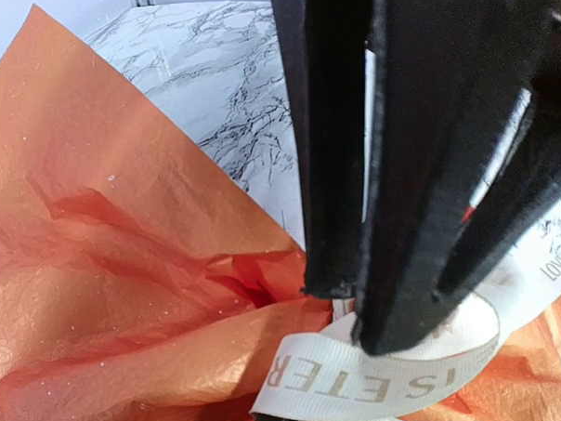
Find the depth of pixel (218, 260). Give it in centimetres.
~10.7 centimetres.
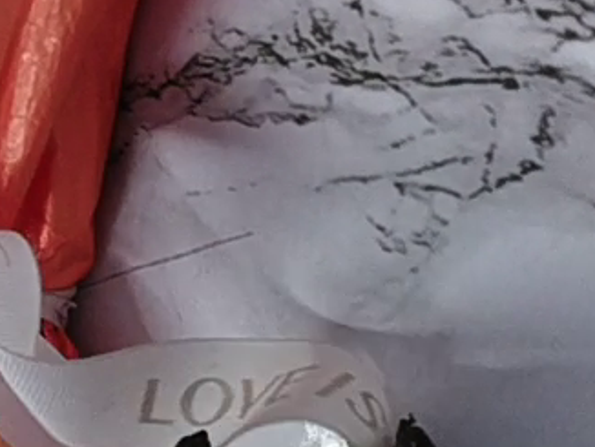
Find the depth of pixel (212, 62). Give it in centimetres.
~13.4 centimetres.
